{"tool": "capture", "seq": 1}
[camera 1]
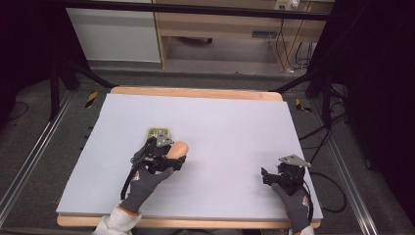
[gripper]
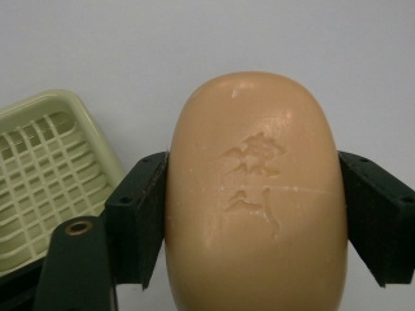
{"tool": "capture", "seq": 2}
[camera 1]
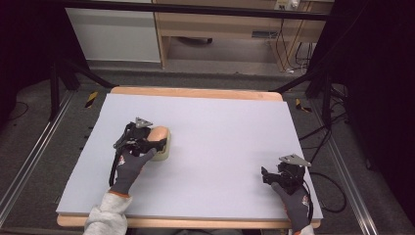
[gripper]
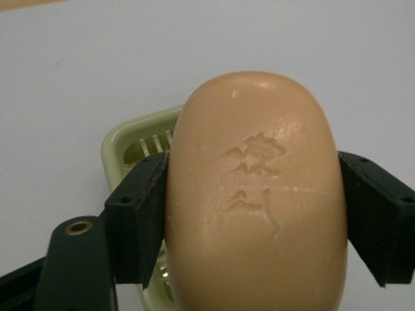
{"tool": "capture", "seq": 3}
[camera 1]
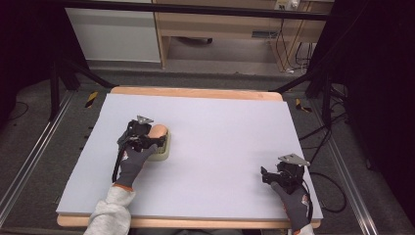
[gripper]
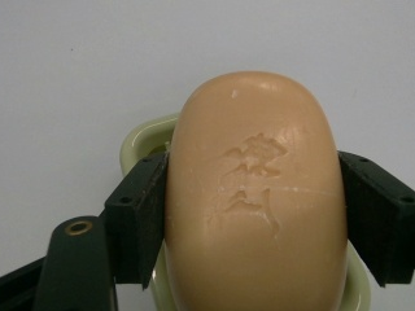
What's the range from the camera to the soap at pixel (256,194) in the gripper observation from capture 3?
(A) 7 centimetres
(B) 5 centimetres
(A) 7 centimetres
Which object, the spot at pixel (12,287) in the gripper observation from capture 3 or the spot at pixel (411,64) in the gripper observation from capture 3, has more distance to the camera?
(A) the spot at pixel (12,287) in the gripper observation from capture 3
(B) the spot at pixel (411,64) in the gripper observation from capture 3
(B) the spot at pixel (411,64) in the gripper observation from capture 3
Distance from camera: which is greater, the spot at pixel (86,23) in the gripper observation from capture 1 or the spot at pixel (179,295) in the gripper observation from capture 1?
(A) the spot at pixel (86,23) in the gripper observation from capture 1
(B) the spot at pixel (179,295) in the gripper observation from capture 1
(A) the spot at pixel (86,23) in the gripper observation from capture 1
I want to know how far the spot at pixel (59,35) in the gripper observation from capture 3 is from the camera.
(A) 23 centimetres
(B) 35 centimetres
(A) 23 centimetres
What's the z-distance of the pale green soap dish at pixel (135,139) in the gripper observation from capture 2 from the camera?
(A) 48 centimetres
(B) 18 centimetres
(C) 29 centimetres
(B) 18 centimetres
